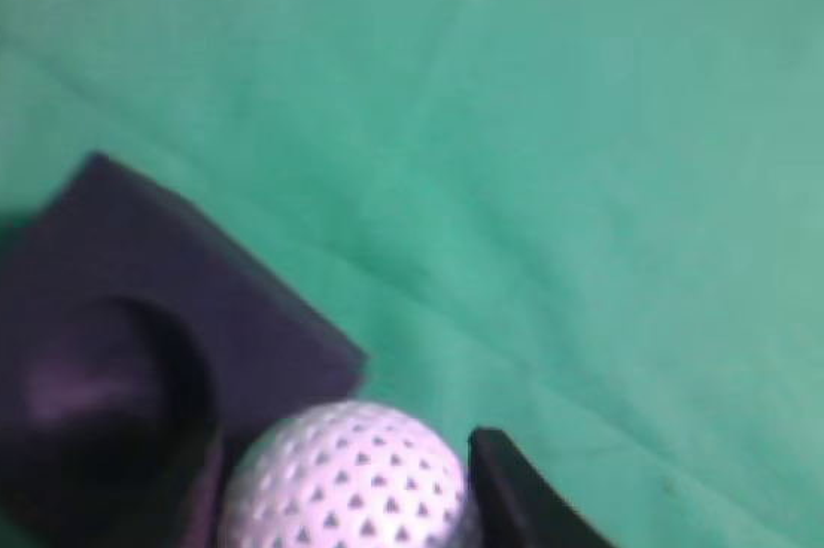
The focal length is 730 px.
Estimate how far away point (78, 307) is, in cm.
17.1
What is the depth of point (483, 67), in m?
0.258
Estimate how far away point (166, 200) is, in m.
0.184
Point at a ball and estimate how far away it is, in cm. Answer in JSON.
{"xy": [350, 527], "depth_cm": 9.4}
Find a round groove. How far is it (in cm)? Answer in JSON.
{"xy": [109, 381], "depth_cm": 17.6}
